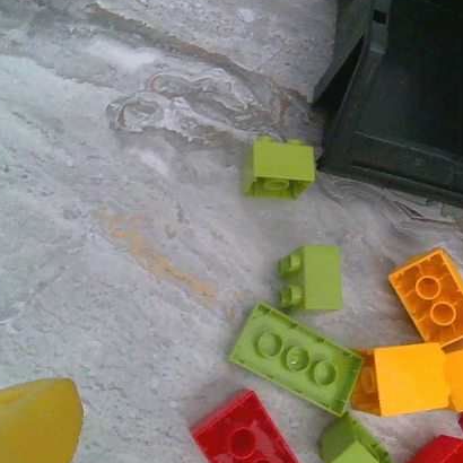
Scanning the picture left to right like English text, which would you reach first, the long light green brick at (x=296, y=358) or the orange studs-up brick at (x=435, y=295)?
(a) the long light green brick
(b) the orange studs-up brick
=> a
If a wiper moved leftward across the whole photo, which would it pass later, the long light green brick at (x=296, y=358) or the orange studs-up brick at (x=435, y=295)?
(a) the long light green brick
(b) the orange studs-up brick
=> a
